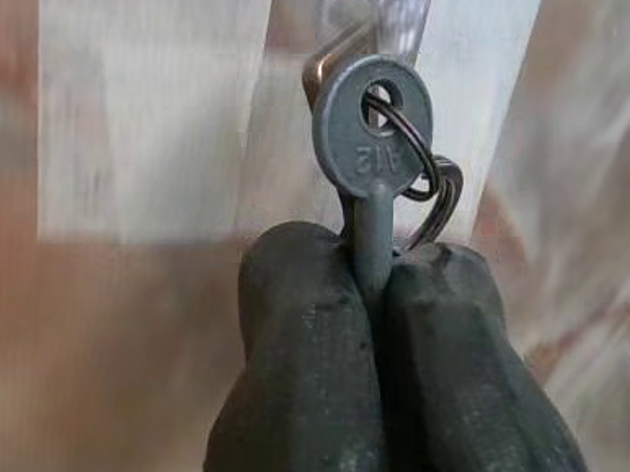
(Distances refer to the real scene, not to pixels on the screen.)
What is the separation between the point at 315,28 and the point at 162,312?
5.7cm

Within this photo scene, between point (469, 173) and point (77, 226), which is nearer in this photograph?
point (77, 226)

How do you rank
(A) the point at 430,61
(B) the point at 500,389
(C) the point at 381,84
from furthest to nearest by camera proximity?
1. (A) the point at 430,61
2. (C) the point at 381,84
3. (B) the point at 500,389

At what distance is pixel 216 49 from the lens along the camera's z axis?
0.334 ft

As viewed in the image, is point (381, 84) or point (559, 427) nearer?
point (559, 427)

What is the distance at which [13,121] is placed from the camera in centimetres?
9.1

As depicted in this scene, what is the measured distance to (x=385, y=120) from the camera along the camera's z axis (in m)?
0.099

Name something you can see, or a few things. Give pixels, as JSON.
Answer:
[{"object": "small metal hook", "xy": [337, 54]}]

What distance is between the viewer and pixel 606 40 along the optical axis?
0.156 meters

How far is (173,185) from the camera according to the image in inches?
4.28

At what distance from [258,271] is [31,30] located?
0.046 m

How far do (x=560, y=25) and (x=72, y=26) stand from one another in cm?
10.4

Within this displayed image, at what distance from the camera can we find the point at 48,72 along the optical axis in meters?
0.090

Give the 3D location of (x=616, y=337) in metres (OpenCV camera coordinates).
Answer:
(0.114, 0.039, 0.250)

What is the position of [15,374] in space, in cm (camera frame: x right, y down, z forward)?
(-5.0, 2.3, 10.9)

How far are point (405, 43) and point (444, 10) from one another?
1.0 cm

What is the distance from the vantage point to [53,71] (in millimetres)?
90

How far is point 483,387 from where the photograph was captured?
65 millimetres
